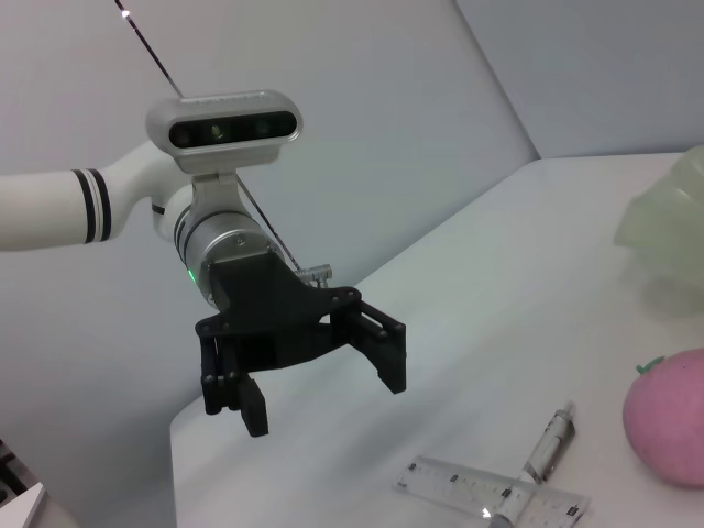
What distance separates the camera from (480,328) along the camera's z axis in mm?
579

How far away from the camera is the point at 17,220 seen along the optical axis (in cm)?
43.8

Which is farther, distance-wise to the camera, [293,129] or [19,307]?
[19,307]

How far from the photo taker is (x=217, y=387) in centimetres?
34.6

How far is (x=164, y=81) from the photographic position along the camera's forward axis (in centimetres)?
78.7

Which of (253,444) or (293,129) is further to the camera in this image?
(253,444)

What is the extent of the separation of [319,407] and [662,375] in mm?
358

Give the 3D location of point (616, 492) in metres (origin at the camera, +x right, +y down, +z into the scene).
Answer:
(0.131, 0.116, 0.343)

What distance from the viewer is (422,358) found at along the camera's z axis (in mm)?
590

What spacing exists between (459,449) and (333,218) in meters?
0.480

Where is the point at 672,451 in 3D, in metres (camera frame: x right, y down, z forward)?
(0.140, 0.083, 0.301)

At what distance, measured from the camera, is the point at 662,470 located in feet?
1.021

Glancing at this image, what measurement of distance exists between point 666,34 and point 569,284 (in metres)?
0.249

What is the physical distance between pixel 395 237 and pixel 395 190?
6.3 cm

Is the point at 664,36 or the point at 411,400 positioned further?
the point at 664,36

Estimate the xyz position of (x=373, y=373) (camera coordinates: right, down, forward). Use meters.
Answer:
(0.013, 0.100, 0.618)

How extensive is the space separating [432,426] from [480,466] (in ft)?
0.236

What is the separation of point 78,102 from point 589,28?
21.88 inches

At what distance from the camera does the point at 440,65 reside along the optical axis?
0.874 meters

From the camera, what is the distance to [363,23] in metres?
0.839

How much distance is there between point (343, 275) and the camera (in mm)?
894

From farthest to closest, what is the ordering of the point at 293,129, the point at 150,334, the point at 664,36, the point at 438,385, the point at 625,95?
the point at 150,334 → the point at 625,95 → the point at 664,36 → the point at 438,385 → the point at 293,129

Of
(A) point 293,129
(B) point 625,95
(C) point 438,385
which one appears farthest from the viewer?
(B) point 625,95
